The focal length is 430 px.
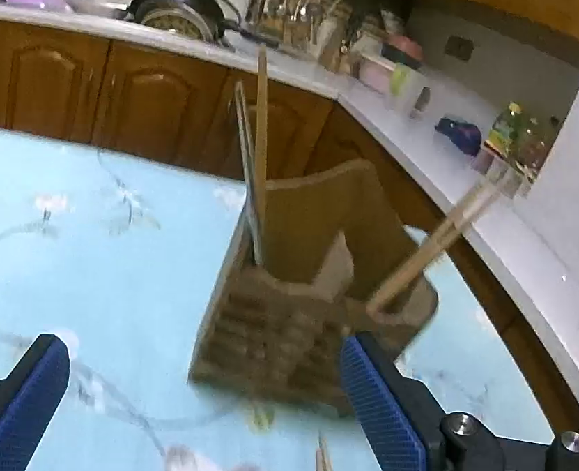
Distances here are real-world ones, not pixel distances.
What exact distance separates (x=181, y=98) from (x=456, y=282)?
0.933m

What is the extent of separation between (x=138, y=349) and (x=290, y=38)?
1.468 metres

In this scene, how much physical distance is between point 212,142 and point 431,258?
3.599 feet

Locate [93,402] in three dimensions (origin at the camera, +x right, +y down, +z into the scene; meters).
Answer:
(-0.129, 0.117, 0.257)

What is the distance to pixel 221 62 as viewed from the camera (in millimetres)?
1166

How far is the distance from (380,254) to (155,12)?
114.5cm

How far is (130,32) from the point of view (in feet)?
3.413

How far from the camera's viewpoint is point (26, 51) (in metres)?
0.975

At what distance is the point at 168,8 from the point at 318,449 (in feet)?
4.031

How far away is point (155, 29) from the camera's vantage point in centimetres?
110.8

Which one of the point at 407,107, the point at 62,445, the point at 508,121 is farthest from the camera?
the point at 407,107

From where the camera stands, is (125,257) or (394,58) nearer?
(125,257)

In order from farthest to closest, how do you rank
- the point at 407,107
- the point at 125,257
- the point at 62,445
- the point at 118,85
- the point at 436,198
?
the point at 407,107
the point at 118,85
the point at 436,198
the point at 125,257
the point at 62,445

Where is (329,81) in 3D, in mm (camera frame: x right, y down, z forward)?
(152, -517, 1399)

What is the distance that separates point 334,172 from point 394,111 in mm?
1205

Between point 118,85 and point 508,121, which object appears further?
point 508,121

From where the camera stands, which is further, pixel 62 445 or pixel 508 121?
pixel 508 121

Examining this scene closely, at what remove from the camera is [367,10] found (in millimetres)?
1817

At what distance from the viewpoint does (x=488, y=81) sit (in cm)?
140.8

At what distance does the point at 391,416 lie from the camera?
0.087 meters

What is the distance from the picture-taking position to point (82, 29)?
0.994m

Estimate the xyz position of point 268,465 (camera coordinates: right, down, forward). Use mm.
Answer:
(-8, 164, 279)

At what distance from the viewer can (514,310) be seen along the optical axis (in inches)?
24.58
